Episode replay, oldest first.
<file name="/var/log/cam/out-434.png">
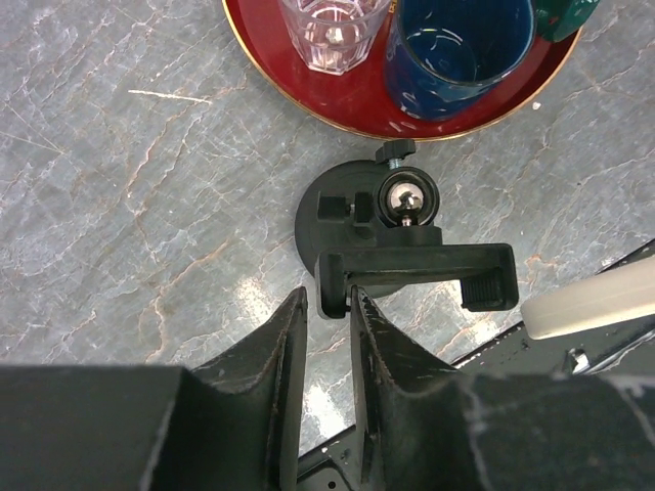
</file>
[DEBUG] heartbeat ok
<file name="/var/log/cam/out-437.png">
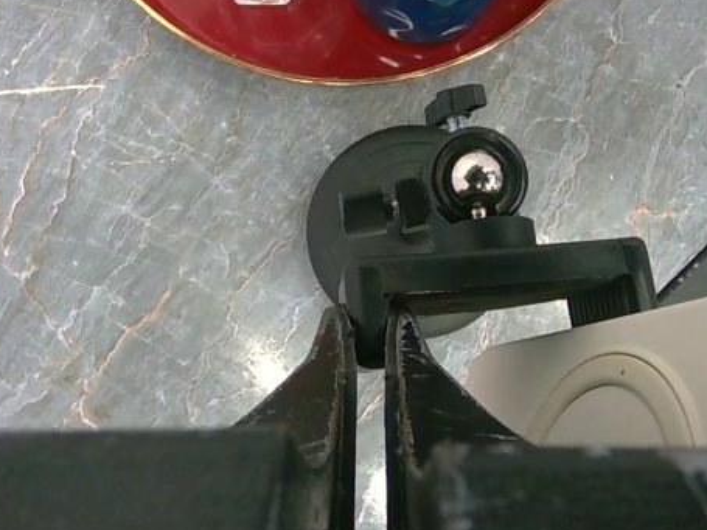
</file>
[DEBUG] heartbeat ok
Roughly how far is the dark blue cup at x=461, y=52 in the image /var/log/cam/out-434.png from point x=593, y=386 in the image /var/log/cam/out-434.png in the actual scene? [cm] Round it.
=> approx. 35 cm
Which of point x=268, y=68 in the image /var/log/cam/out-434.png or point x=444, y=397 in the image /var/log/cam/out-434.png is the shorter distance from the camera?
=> point x=444, y=397 in the image /var/log/cam/out-434.png
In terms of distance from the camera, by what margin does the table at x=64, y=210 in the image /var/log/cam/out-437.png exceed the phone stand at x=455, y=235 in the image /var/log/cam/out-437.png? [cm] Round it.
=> approx. 18 cm
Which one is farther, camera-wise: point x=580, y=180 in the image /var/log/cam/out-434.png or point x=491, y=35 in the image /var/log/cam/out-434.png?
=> point x=580, y=180 in the image /var/log/cam/out-434.png
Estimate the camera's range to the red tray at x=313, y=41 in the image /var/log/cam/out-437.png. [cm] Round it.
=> approx. 33 cm
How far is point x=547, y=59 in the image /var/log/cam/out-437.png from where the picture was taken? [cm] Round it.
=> approx. 33 cm
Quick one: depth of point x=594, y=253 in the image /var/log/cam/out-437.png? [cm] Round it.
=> approx. 15 cm
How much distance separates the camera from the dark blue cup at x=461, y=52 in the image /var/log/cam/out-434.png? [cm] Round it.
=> approx. 32 cm
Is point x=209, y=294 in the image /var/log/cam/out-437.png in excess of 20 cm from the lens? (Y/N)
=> Y
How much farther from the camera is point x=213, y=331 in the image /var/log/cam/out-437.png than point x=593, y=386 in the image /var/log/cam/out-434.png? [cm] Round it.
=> 29 cm
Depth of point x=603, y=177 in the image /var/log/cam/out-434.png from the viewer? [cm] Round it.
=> approx. 34 cm
